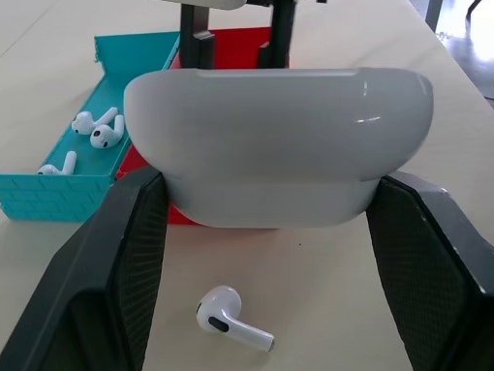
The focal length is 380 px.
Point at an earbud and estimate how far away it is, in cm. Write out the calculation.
Pixel: (83, 123)
Edges: (70, 125), (113, 118)
Span in the image = √((113 − 70)² + (125 − 118)²) = 44 px
Actual span ≈ 3.1 cm
Depth = focal length × actual span ÷ span in the image = 380 × 3.1 ÷ 44 = 26.8 cm
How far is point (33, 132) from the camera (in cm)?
32.1
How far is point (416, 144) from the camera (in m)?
0.075
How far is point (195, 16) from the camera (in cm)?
17.7
